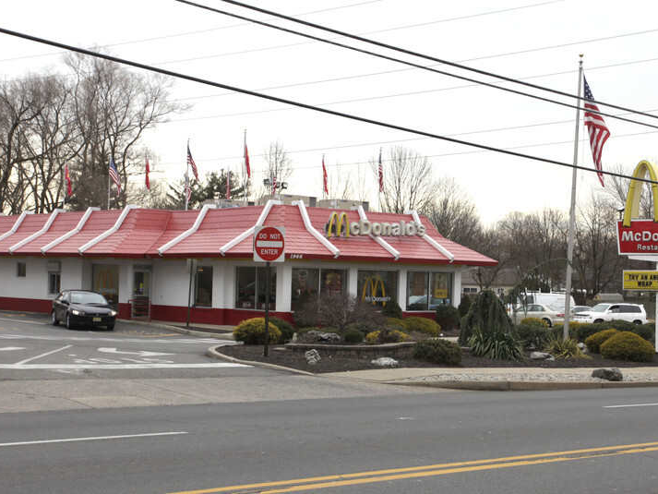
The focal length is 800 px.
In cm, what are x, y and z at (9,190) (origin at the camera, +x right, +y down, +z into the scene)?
(-2280, -402, 5688)

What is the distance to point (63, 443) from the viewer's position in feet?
31.1

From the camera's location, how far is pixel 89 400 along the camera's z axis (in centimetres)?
1371

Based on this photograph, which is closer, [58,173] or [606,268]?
[58,173]

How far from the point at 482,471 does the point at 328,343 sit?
525 inches

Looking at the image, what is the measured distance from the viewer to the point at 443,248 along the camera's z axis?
123 ft

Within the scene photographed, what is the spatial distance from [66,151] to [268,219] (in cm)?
2828

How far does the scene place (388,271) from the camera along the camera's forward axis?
1427 inches

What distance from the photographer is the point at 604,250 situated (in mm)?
66120

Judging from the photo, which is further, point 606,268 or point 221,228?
point 606,268

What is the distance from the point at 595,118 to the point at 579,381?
10683mm

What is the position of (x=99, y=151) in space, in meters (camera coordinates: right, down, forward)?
(-17.24, -7.13, 59.79)

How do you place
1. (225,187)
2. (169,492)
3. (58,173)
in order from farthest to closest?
1. (225,187)
2. (58,173)
3. (169,492)

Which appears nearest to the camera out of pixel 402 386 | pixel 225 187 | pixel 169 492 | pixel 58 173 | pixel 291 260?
pixel 169 492

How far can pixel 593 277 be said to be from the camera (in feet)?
222

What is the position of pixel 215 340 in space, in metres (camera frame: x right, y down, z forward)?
(-4.04, 3.32, 28.42)

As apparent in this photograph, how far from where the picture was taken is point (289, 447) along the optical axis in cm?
965

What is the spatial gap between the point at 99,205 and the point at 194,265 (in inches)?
1128

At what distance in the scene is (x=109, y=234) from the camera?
37197mm

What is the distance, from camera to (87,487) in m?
7.34

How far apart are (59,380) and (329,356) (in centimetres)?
732

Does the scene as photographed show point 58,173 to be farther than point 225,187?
No

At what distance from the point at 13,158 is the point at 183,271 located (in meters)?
25.6
